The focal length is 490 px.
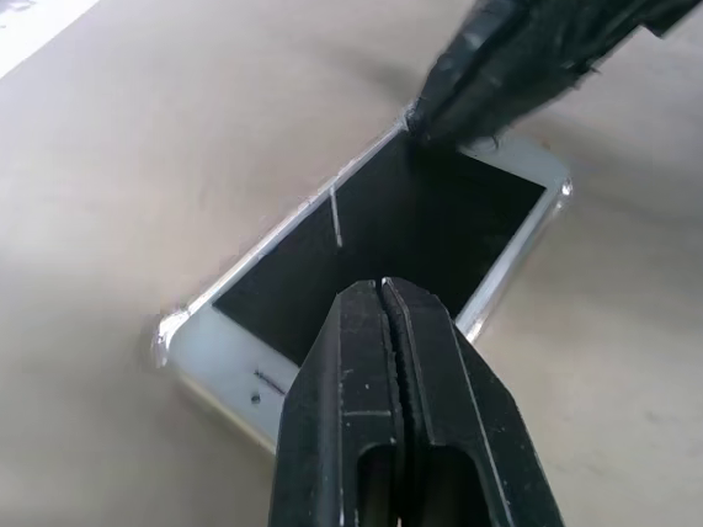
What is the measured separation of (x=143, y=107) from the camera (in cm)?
15.1

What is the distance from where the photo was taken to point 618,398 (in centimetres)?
10.8

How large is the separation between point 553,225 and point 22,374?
0.451 ft

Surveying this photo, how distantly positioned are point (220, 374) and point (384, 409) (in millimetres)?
53

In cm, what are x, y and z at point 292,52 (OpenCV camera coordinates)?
(-2.1, -7.5, 17.3)

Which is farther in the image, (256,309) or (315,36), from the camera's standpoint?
(315,36)

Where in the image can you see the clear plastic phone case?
(174,336)

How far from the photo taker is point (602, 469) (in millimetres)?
98

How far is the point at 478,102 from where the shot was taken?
13.4cm

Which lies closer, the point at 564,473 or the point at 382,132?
the point at 564,473

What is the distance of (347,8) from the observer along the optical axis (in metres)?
0.191

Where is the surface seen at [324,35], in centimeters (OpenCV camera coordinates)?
(-1.0, -8.4, 18.0)

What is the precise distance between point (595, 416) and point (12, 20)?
22.4 centimetres

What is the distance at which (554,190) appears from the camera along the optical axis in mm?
143

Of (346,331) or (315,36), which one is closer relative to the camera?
(346,331)

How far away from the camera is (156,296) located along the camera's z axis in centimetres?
11.5

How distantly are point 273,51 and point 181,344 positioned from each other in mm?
115

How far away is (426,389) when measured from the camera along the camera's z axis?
62 mm
